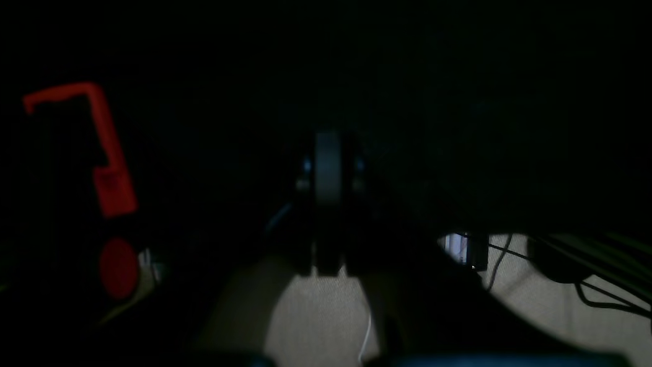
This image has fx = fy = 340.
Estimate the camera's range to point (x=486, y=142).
0.151 meters.
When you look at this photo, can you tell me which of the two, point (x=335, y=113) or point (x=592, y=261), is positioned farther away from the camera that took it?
Point (x=592, y=261).
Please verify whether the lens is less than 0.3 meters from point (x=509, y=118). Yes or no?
Yes.
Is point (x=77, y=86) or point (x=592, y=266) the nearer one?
Point (x=77, y=86).
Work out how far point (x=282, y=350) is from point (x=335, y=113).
0.990 meters.
